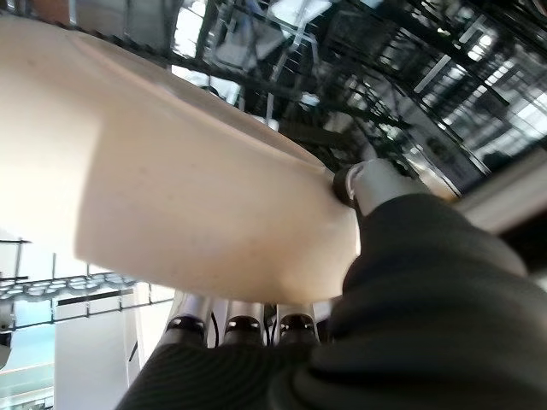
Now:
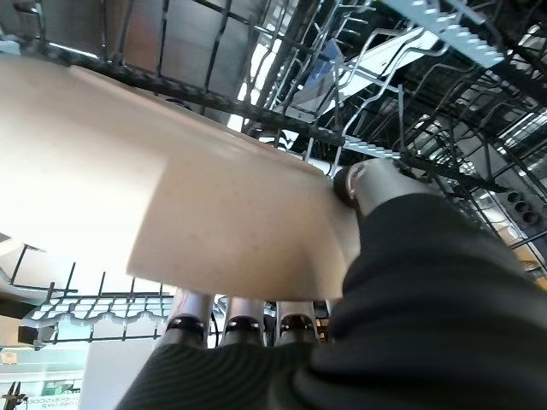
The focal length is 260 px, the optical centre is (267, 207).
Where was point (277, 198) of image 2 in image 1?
[194, 102]
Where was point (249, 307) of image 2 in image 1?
on the gripper
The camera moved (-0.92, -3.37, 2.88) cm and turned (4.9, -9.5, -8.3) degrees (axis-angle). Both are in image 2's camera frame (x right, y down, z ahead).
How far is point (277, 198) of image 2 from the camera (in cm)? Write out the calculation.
In image 1: (194, 102)
Lens distortion: small
With the camera's turn undone = (194, 102) rotated by (-4.9, 9.5, 8.3) degrees = (253, 124)
Shift in y = 124 − 198 = -74 px
Pixels from centre = 124 − 207 = -83 px
Depth = (focal length × move down − pixels from centre × move ahead) / shift = (260 × (-3.37) − (-83) × 2.88) / (-74) = (-876.2 − (-239.04)) / (-74) = -637.16 / (-74) = 8.6 cm
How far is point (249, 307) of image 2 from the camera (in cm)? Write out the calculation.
In image 1: it moves with the camera, so can't triangulate
Estimated depth ≈ 9.9 cm
